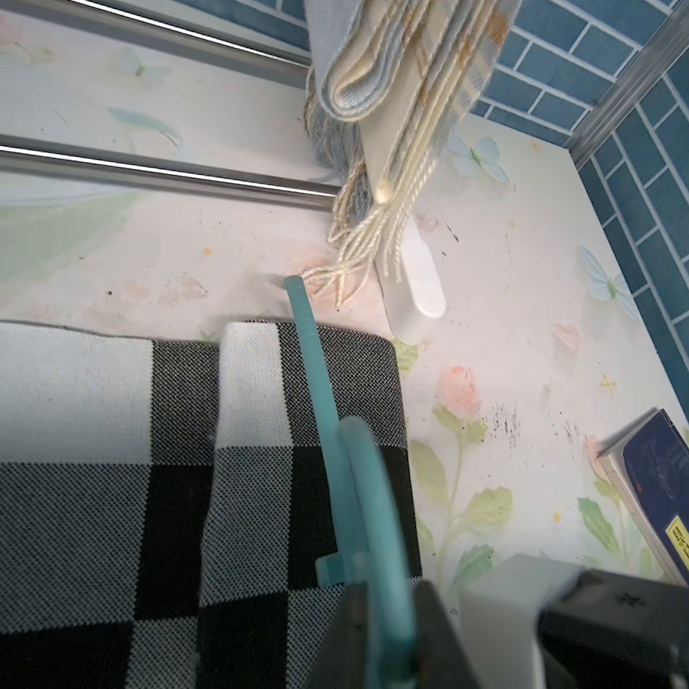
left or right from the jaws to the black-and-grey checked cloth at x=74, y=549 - left
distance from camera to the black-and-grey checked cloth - 18.6 cm
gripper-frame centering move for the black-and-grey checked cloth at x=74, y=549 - left 15.2 cm / down 6.8 cm
